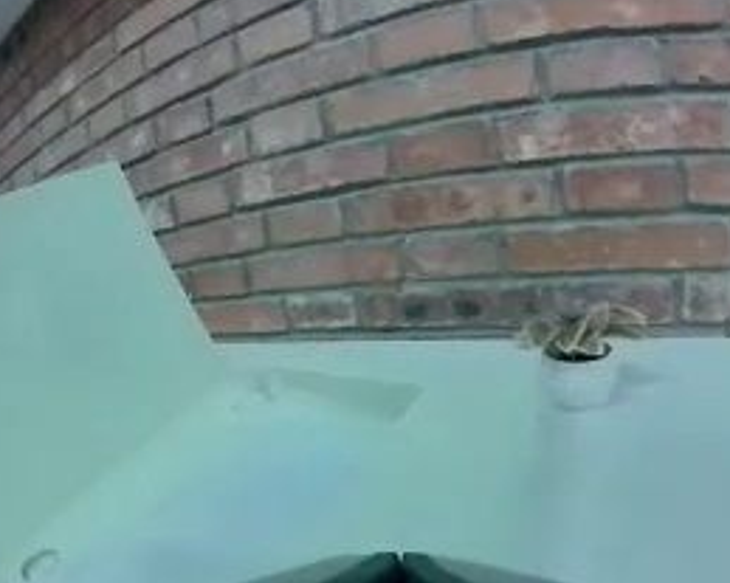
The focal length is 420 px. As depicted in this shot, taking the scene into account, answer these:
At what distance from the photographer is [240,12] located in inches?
19.88

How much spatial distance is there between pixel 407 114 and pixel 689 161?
11.43 inches

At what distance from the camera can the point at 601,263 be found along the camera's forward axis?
399 millimetres

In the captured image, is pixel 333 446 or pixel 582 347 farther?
pixel 333 446

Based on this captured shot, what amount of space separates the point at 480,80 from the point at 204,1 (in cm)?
39.7

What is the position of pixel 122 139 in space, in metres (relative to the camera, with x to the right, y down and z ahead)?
(-0.397, -0.255, 0.652)

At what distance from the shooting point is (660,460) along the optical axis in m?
0.21

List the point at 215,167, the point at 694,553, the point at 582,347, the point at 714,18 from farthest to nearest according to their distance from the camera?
the point at 215,167
the point at 714,18
the point at 582,347
the point at 694,553

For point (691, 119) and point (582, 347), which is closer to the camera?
point (582, 347)

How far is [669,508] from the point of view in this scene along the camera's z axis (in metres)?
0.18

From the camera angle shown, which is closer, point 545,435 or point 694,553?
point 694,553

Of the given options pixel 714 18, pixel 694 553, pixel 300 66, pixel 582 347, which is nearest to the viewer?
pixel 694 553

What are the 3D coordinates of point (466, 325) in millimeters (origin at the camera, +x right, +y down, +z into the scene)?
(117, 38, 482)

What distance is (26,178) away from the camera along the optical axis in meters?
0.82

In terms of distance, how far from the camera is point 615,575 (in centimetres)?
15.1

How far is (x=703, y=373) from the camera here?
0.976 ft

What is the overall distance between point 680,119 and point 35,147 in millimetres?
1089

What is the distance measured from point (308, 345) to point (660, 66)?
508 mm

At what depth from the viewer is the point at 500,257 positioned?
44.5 centimetres

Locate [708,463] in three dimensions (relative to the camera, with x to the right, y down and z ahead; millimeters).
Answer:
(212, 102, 200)

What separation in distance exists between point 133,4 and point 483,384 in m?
0.74

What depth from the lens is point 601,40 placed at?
34.9 centimetres

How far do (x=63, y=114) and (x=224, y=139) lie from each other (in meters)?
0.43
